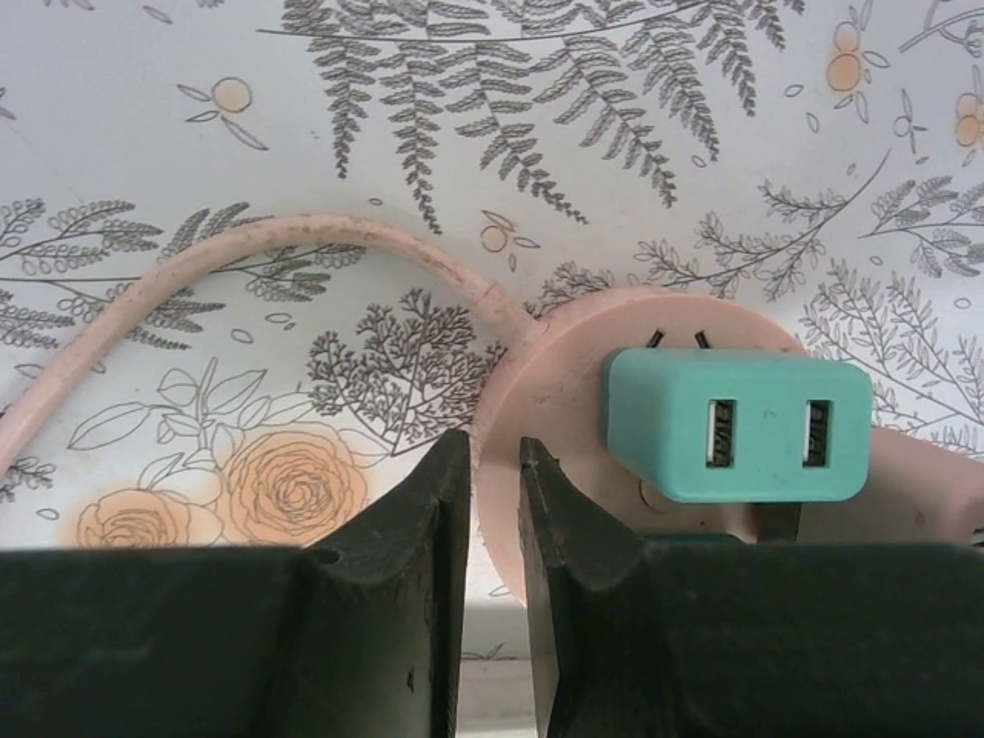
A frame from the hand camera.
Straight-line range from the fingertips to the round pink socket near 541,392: 2 cm.
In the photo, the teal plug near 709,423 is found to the right of the gripper.
